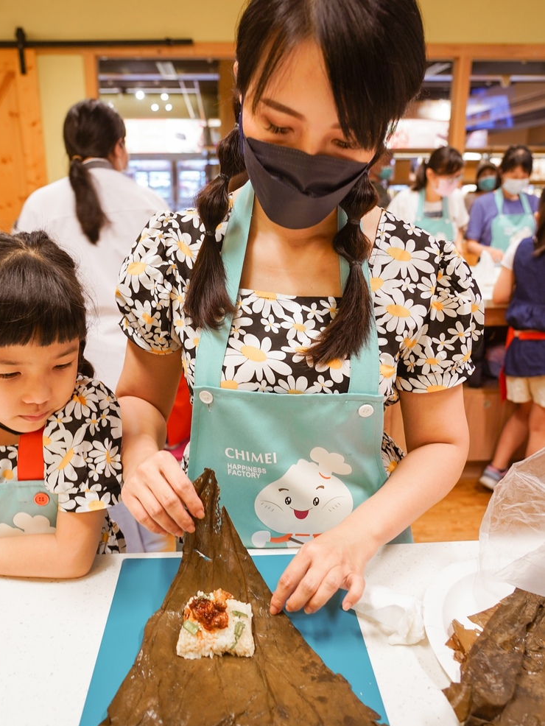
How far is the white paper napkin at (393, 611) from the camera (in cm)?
87.0
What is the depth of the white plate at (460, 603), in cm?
93.1
